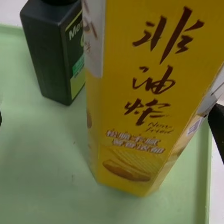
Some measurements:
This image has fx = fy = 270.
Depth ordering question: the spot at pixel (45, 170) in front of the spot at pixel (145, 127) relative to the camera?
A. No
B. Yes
A

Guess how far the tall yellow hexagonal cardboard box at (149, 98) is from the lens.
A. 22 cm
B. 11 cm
B

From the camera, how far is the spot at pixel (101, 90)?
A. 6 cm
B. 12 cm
B

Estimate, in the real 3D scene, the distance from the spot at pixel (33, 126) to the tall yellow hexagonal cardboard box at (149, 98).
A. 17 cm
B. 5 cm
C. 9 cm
A

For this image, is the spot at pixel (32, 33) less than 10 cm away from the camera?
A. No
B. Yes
A

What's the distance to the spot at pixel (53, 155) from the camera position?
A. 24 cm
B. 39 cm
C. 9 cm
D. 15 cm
A

